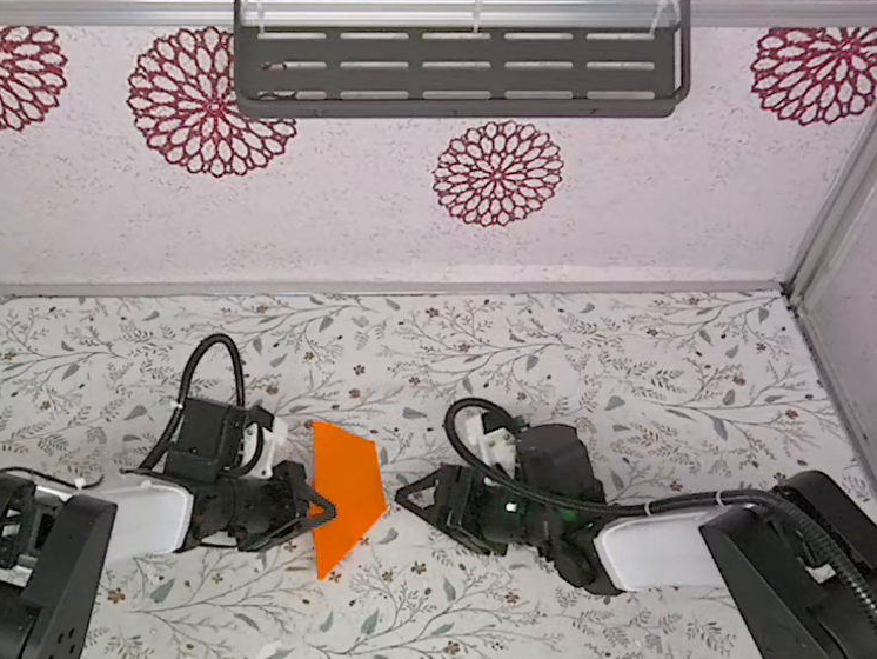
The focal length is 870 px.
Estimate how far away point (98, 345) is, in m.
1.180
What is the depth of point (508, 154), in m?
1.125
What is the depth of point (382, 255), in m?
1.260
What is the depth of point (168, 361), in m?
1.163
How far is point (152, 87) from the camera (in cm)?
104.2
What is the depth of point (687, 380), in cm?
114.2
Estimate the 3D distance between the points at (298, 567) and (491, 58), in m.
0.602
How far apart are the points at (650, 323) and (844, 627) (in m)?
0.742
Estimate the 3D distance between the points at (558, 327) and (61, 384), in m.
0.670
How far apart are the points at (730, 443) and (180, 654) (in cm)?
70.1
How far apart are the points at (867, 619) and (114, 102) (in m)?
0.932
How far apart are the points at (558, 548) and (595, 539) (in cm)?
5.6
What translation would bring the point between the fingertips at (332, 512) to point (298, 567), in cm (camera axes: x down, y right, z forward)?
6.2, -3.8, 0.1
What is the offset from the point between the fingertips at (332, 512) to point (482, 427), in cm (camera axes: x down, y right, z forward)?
-9.7, 16.2, -3.6
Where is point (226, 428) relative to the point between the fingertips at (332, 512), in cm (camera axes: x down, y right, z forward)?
-10.2, -9.8, -14.3
